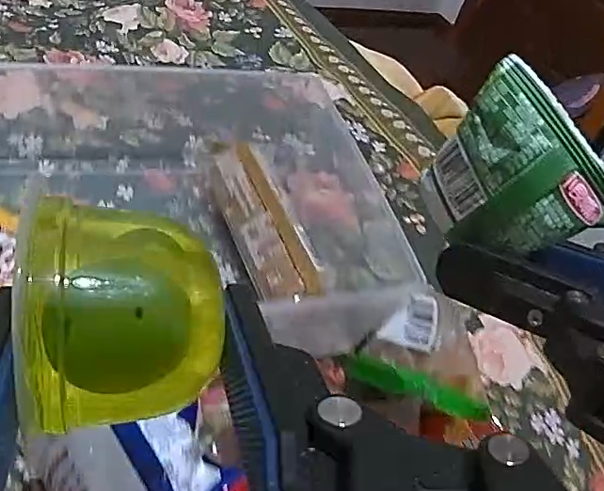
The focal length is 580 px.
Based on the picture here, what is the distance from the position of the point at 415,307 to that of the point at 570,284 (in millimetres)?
141

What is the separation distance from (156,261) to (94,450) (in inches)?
5.21

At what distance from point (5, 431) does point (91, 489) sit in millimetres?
127

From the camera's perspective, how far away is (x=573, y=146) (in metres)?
0.15

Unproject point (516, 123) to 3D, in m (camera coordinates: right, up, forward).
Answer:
(0.064, 0.032, 0.158)

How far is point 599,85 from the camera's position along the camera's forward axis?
63.30 inches

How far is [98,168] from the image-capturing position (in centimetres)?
33.9

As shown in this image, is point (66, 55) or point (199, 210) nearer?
point (199, 210)

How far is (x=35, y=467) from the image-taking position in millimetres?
210

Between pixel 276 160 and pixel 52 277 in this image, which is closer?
pixel 52 277

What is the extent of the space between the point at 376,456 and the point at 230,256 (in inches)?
10.57

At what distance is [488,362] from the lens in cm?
35.5

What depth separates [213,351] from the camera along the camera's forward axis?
107 millimetres

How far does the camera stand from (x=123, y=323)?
9.7 cm

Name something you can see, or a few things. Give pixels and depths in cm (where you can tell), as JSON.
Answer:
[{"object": "green jelly cup", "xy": [119, 314], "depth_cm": 9.7}, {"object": "clear bin", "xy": [316, 102]}, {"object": "white-blue packet", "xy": [175, 479], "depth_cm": 20.8}]

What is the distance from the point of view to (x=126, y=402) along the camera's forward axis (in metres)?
0.10

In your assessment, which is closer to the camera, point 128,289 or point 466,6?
point 128,289

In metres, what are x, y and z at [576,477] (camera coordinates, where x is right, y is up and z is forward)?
(0.184, -0.149, 0.319)
